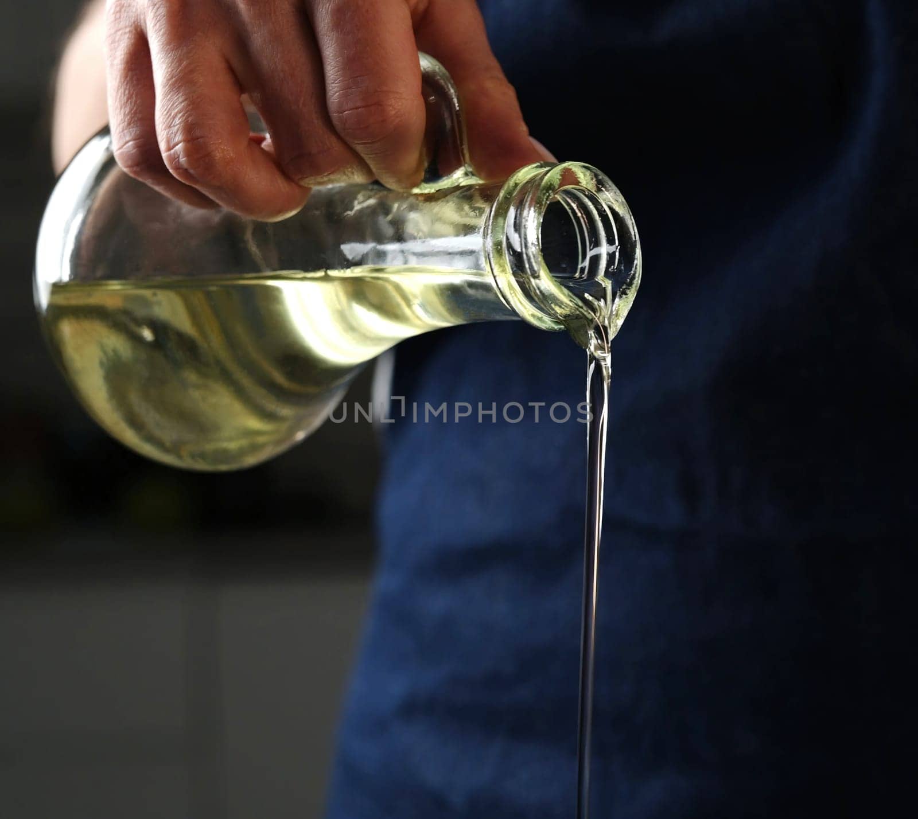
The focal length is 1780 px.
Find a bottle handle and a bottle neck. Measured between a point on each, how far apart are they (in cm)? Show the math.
Bottle handle: at (443, 131), depth ~ 40.3 cm
Bottle neck: at (563, 249), depth ~ 39.8 cm
Offset in the image plane ~ 3.8 cm
Depth offset = 40.3 - 39.8 = 0.5 cm
Straight-line distance = sqrt(offset in the image plane**2 + depth offset**2) = sqrt(3.8**2 + 0.5**2) = 3.8 cm
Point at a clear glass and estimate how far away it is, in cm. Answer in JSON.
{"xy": [306, 289], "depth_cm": 42.3}
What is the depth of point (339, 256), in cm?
41.0
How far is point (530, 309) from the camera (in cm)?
38.3
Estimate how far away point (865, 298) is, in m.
0.456
